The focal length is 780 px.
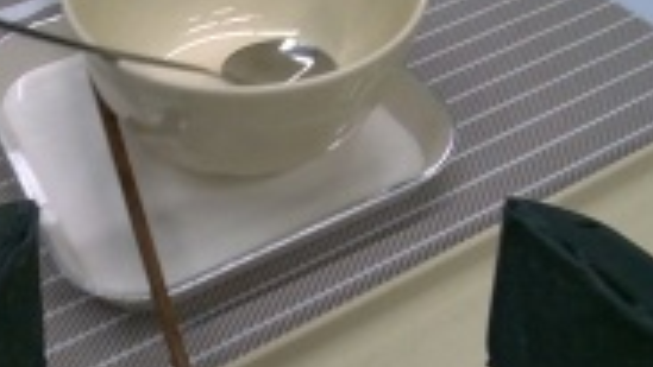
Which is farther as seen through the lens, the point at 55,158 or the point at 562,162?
the point at 562,162

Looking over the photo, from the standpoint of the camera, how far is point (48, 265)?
254mm

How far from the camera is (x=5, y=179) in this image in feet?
0.914

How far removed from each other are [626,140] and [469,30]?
8.3cm

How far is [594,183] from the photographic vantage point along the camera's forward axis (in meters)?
0.283

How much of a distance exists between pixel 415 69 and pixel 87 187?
0.146 m

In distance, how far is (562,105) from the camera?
32.9 cm

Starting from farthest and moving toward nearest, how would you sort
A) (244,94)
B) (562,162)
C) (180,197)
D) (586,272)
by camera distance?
(562,162)
(180,197)
(244,94)
(586,272)

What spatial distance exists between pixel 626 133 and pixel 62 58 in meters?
0.229

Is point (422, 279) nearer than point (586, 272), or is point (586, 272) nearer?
point (586, 272)

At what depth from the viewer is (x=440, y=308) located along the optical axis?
255 millimetres

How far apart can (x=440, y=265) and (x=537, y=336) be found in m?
0.156

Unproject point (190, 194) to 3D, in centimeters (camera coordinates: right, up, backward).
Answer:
(-5.0, -0.4, -27.8)

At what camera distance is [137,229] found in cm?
23.9

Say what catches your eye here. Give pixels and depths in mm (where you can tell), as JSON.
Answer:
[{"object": "metal spoon", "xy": [144, 58]}, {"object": "brown chopstick", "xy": [126, 187], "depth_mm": 251}, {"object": "small white dish", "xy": [215, 201], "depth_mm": 277}, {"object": "cream bowl", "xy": [240, 5], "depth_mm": 313}]

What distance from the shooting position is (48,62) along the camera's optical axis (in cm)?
32.0

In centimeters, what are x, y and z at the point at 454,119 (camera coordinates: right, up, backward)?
(4.8, 2.5, -31.9)

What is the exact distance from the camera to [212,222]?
270 millimetres
